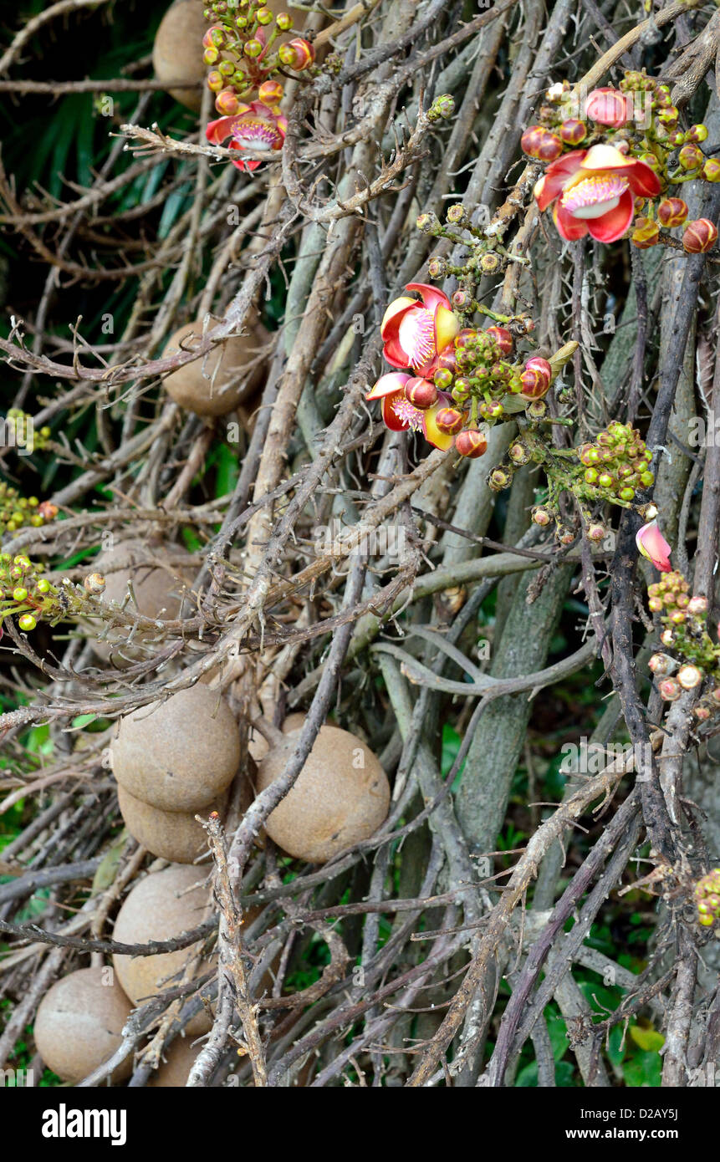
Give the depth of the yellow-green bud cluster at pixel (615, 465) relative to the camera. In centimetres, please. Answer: 149cm
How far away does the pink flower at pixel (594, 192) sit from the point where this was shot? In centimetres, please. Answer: 138cm
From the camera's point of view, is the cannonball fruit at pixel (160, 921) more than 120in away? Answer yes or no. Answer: no
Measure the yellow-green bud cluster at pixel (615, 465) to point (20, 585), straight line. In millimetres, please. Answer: 571mm
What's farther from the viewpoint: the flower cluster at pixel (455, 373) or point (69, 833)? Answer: point (69, 833)
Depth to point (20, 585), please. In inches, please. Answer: 62in
